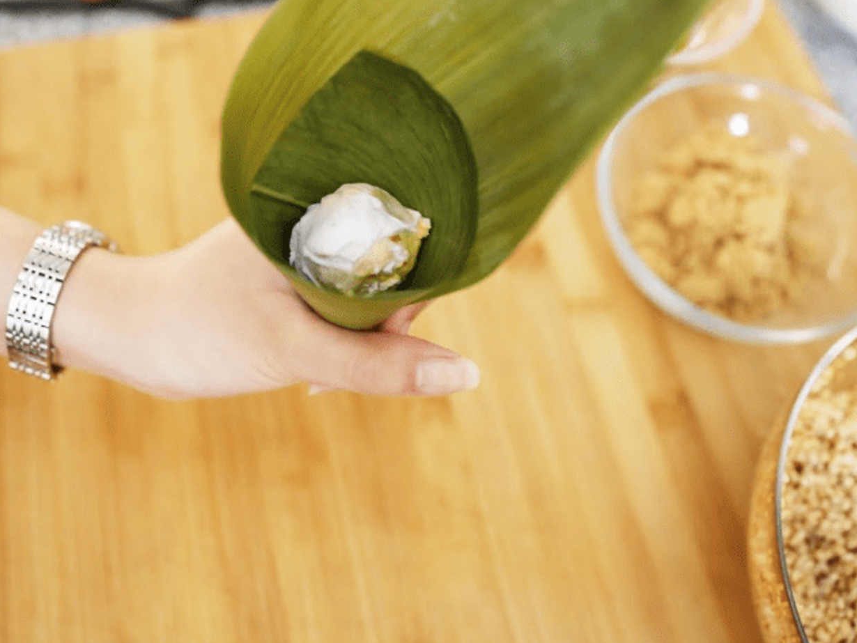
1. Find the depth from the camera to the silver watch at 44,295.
Around 506 mm
